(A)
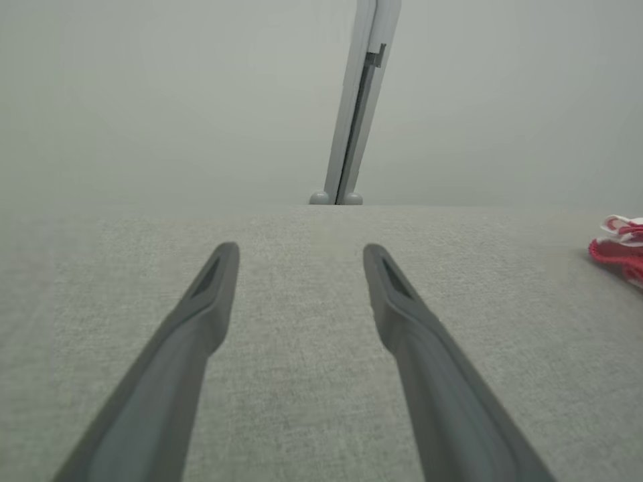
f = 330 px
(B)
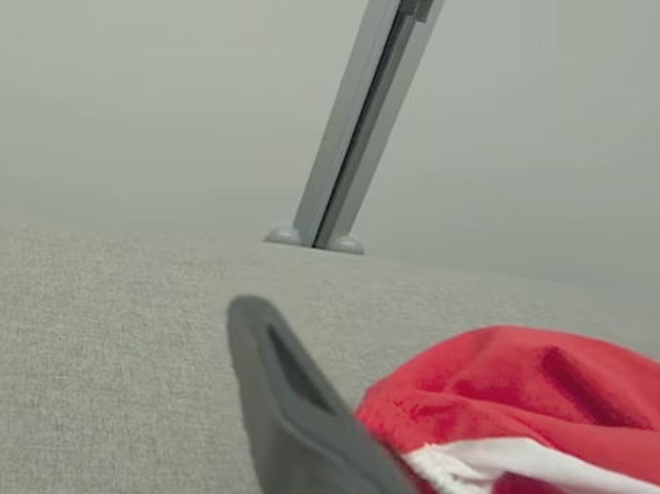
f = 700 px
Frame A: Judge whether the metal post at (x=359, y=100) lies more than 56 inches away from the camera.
Nope
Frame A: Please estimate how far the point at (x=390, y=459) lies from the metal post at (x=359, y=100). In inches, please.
Approximately 21.8 inches.
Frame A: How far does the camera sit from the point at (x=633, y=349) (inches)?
The point at (x=633, y=349) sits about 8.0 inches away.
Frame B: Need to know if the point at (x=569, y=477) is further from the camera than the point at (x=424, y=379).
Nope
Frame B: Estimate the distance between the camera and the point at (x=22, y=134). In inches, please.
Estimated at 25.1 inches.
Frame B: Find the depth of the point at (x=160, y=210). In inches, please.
The camera is 28.2 inches from the point at (x=160, y=210).
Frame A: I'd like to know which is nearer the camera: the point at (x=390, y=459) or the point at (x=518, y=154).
The point at (x=390, y=459) is in front.
